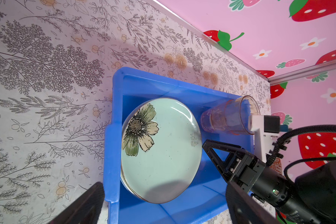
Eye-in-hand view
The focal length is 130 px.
[request] Determine whether the pale green plate at (x=162, y=154) is within 10 cm of the end-effector fingertips. (yes/no)
[reply] No.
